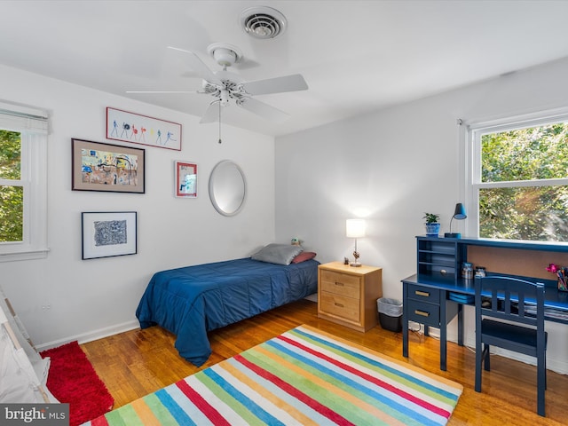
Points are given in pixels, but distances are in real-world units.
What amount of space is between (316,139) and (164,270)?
2.67m

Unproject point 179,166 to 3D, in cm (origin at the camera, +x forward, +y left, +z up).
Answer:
(346, 129, 58)

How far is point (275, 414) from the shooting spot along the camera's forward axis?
71.1 inches

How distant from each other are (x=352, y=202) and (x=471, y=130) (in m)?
1.47

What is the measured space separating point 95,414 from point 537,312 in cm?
295

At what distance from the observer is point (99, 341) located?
2799 mm

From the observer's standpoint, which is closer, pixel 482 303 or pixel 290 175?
pixel 482 303

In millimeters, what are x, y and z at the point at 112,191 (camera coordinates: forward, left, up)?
(2943, 1808, 229)

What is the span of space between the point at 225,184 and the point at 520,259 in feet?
11.1

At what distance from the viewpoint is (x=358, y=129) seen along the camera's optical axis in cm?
356

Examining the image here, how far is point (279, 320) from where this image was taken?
337 centimetres

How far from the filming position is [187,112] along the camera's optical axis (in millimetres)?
3473

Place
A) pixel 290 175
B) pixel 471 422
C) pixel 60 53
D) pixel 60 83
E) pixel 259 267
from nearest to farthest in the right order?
pixel 471 422
pixel 60 53
pixel 60 83
pixel 259 267
pixel 290 175

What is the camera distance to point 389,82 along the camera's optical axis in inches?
104

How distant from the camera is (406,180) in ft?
10.3

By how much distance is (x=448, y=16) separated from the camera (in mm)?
1739

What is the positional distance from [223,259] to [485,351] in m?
3.06

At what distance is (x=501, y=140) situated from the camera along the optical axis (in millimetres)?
2662

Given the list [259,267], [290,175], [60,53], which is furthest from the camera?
[290,175]

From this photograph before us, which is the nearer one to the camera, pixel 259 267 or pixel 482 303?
pixel 482 303

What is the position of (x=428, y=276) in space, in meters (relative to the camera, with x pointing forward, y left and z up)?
(2.76, -1.43, -0.63)

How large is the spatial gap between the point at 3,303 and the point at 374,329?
3.35 meters

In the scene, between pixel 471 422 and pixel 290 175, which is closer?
pixel 471 422
